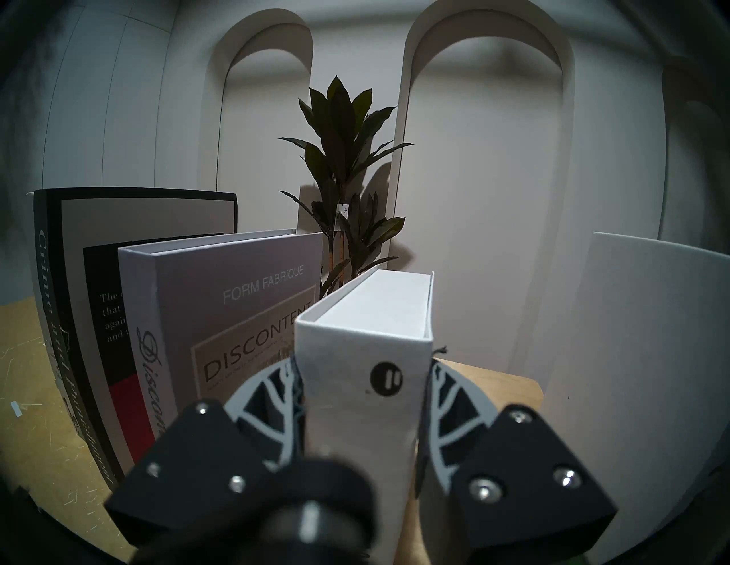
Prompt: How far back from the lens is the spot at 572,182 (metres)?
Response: Its depth is about 1.085 m.

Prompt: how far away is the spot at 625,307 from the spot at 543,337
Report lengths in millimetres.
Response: ~1379 mm

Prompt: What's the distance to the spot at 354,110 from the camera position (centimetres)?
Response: Approximately 105.2 cm.

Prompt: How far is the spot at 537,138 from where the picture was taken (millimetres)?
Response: Somewhere near 1244 mm.

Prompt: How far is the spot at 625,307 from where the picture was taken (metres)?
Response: The spot at 625,307 sits about 0.123 m away.

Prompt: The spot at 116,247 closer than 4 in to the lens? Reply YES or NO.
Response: NO

